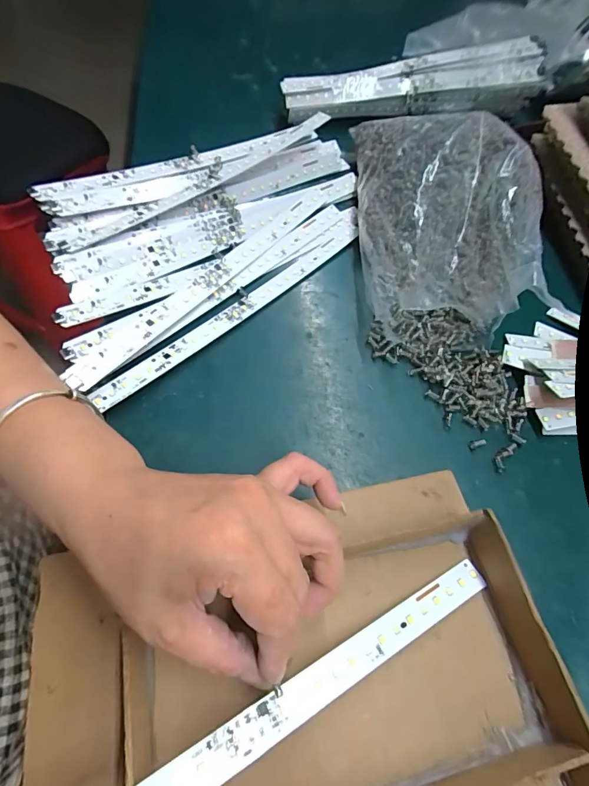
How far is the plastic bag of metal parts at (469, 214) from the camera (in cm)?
35.4
